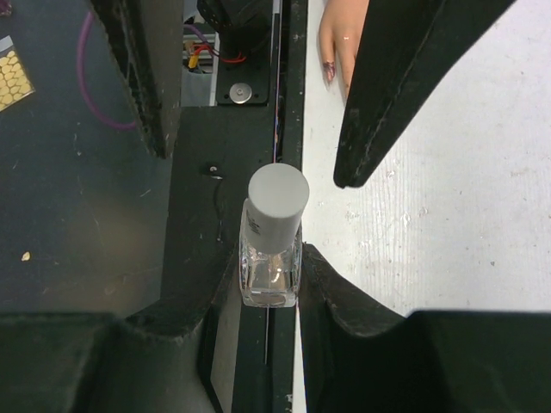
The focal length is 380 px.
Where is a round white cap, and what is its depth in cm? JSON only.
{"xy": [278, 182], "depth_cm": 9.5}
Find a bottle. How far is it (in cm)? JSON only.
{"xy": [270, 241], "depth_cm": 10.6}
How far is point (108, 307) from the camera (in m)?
0.47
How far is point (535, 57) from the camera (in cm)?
46.2
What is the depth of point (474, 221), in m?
0.43
